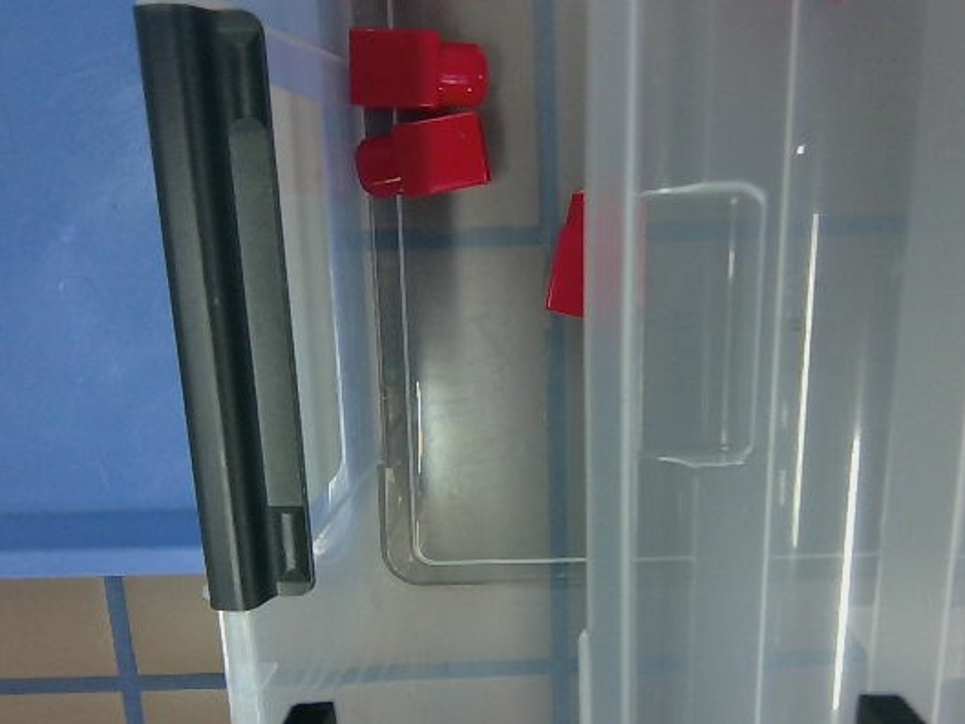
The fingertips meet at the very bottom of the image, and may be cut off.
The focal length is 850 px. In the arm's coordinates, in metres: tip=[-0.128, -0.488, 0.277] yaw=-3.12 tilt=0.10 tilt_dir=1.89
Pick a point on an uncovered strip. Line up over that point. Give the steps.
Uncovered strip: pixel (485, 410)
Going straight down, the gripper lands at: (537, 412)
Offset right in the picture ≈ -0.026 m
Offset up in the picture ≈ 0.003 m
Picture right, in the arm's axes = (cos(yaw), sin(yaw)) = (cos(-3.12), sin(-3.12)) = (-1.000, -0.022)
Picture up, in the arm's axes = (-sin(yaw), cos(yaw)) = (0.022, -1.000)
Move = offset right × picture right + offset up × picture up = -0.026 × (-1.000, -0.022) + 0.003 × (0.022, -1.000) = (0.026, -0.002) m
New position = tip + move = (-0.128, -0.488) + (0.026, -0.002) = (-0.102, -0.490) m
Distance to move = √(0.026² + (-0.002)²) = 0.026 m
Lined up before moving (within 0.02 m)? 0.026 ≥ 0.02, so no
